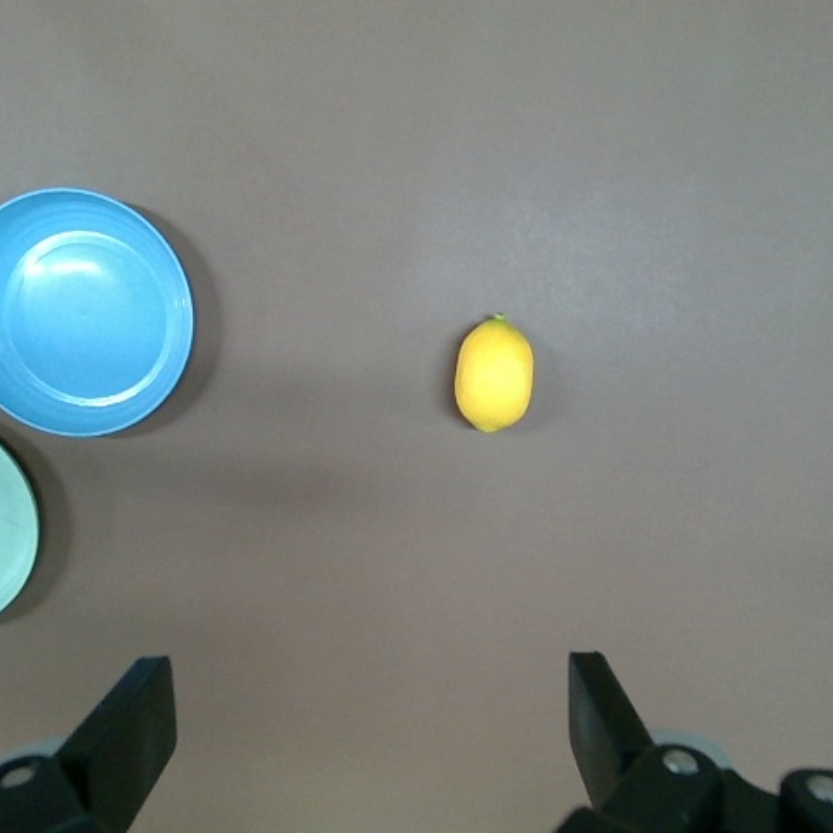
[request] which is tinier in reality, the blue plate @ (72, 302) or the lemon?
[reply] the lemon
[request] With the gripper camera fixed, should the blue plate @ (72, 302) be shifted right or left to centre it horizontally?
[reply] right
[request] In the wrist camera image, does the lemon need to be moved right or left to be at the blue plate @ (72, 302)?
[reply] left
